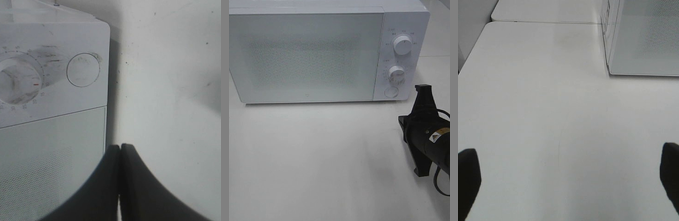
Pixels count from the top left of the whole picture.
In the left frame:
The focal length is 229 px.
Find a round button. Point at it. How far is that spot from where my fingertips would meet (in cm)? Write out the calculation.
Where the fingertips would meet: at (119, 161), depth ≈ 12.0 cm
Round button: at (83, 70), depth ≈ 23.3 cm
Ahead = object depth - fingertip depth = 23.3 - 12.0 = 11.3 cm
Right of the fingertips ≈ -3.7 cm
Down from the fingertips ≈ -6.3 cm
Straight-line distance = √(ahead² + right² + down²) = √(11.3² + (-3.7)² + (-6.3)²) = 13.5 cm
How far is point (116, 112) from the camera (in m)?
0.287
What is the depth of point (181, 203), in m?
0.069
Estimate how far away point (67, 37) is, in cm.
21.2
